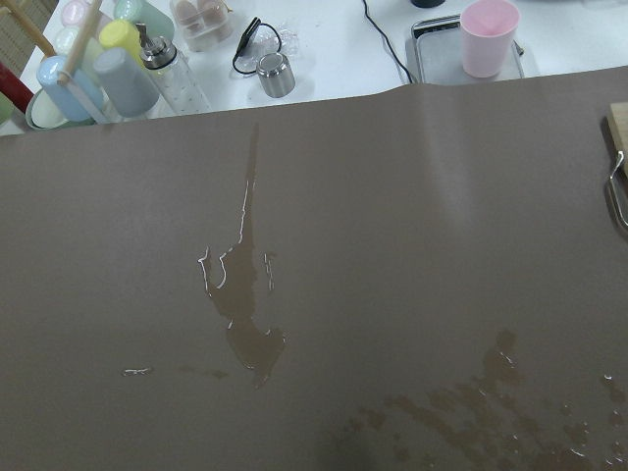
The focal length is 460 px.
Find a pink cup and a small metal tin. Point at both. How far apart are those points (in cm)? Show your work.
Pink cup: pixel (489, 22), depth ~ 60.1 cm
Small metal tin: pixel (276, 76), depth ~ 75.2 cm
Gap across the image ~ 29.4 cm
Depth gap = 75.2 - 60.1 = 15.1 cm
Distance = sqrt(gap across the image**2 + depth gap**2) = sqrt(29.4**2 + 15.1**2) = 33.1 cm
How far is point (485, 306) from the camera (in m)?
0.450
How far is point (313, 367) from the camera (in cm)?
45.9
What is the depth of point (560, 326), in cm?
42.7
